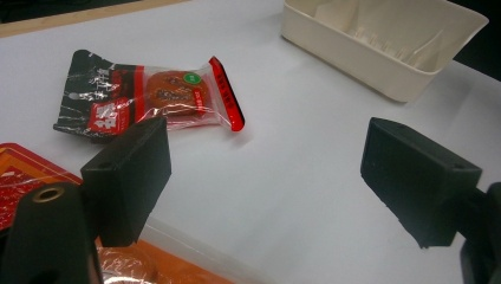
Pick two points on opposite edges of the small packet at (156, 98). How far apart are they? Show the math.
Physical size ≈ 15.2 cm
Edges: (64, 94), (237, 103)
Apparent size = √((237 − 64)² + (103 − 94)²) = 173 px
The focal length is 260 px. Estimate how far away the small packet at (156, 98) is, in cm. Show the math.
Distance = focal length × physical size ÷ apparent size = 260 × 15.2 ÷ 173 = 22.8 cm
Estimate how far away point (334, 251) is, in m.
0.188
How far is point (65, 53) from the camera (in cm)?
28.8
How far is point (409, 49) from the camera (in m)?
0.392
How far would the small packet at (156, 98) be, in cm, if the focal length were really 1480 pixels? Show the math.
Distance = focal length × physical size ÷ apparent size = 1480 × 15.2 ÷ 173 = 130.0 cm
